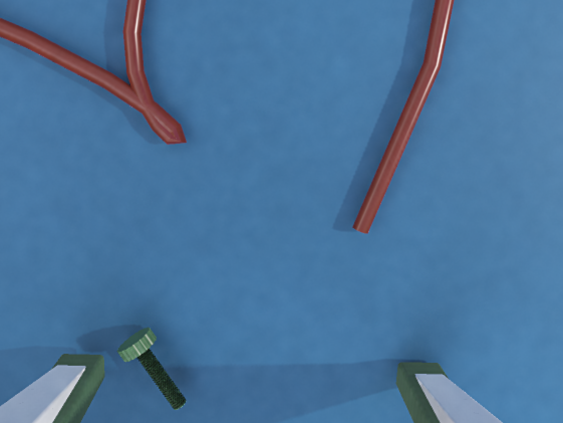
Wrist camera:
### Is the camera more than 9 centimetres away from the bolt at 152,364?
Yes.

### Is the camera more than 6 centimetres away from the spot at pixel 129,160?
Yes.

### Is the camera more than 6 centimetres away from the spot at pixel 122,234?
Yes.

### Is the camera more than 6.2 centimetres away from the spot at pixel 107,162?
Yes.

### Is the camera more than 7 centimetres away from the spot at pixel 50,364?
Yes.

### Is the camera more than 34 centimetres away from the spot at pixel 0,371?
No.

